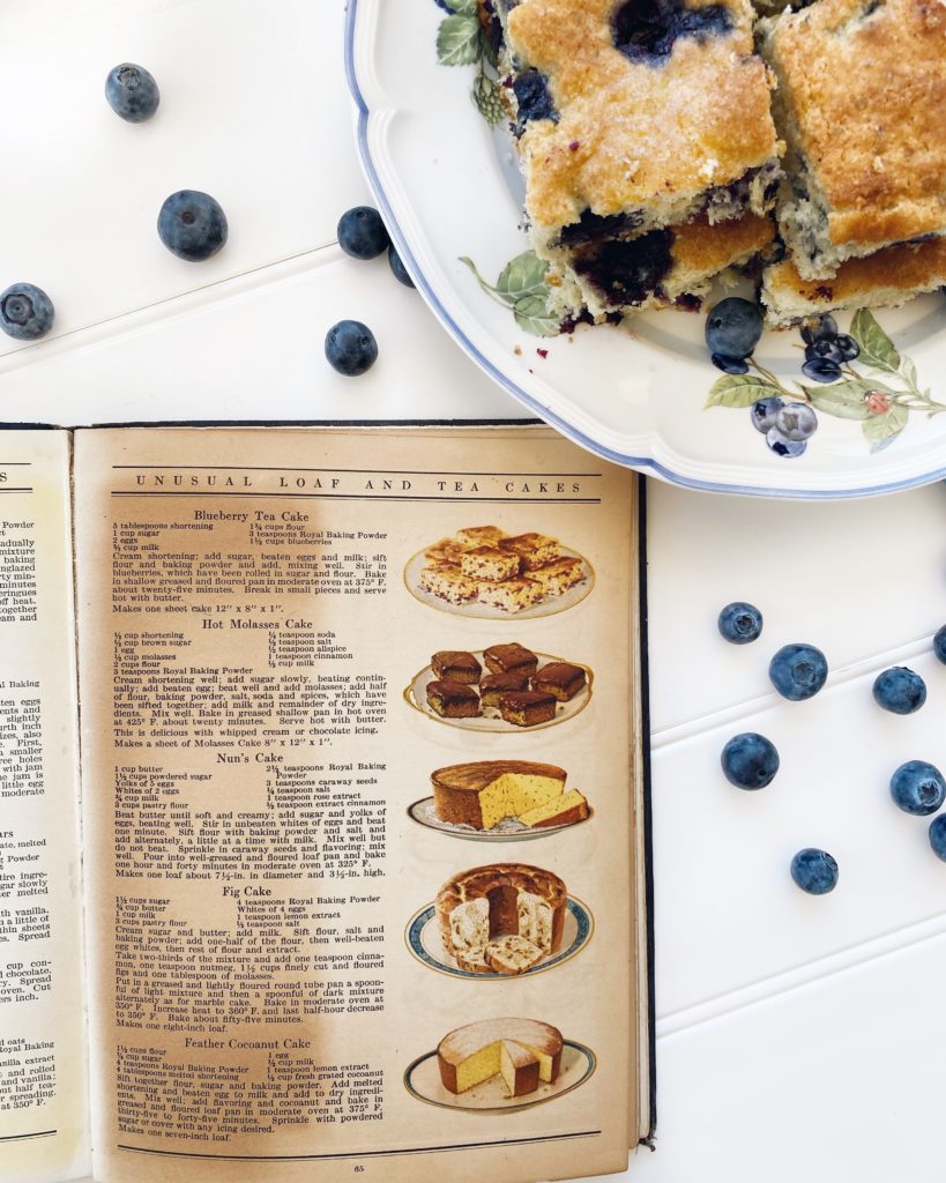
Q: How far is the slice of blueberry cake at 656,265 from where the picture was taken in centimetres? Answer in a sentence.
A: I'd say 29.4cm.
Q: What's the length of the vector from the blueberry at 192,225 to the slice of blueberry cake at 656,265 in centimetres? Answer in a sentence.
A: The distance is about 11.2cm.
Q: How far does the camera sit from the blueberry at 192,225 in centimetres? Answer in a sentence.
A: That's 30.5cm.
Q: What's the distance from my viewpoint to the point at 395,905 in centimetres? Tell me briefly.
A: About 32.0cm from the camera.
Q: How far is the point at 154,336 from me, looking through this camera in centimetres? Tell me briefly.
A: Approximately 31.5cm.
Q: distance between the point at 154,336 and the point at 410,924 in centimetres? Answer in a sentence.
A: It's about 16.2cm.
